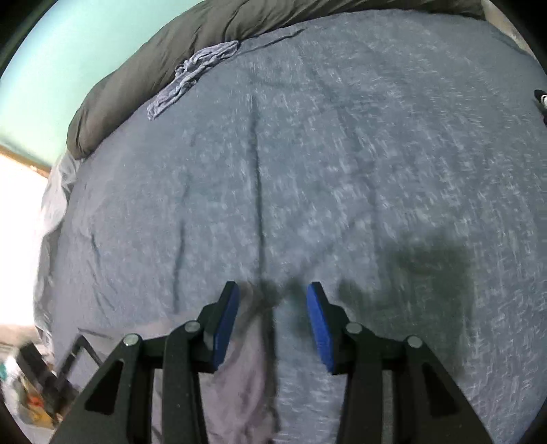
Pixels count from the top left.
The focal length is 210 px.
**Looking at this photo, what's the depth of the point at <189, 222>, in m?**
0.249m.

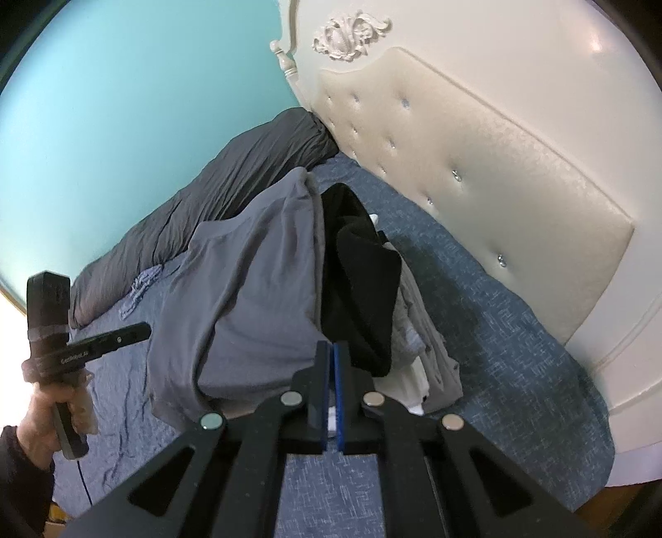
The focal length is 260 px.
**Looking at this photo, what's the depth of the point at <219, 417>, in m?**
0.070m.

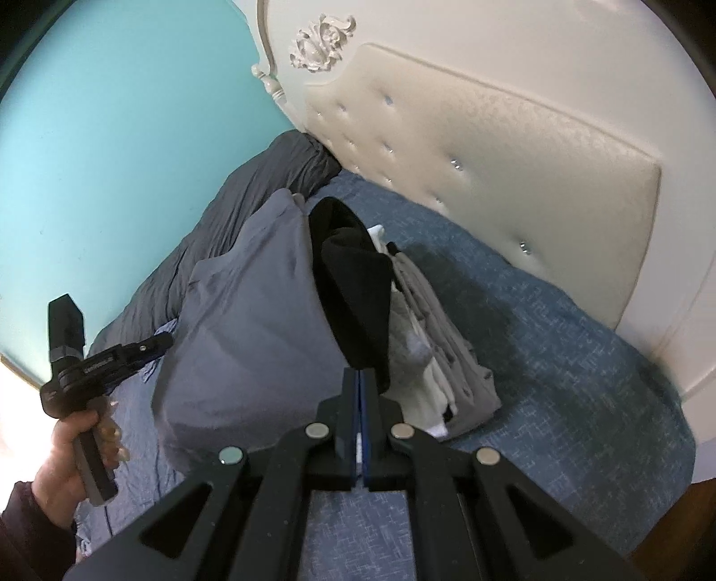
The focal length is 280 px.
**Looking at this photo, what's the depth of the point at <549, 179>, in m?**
0.184m.

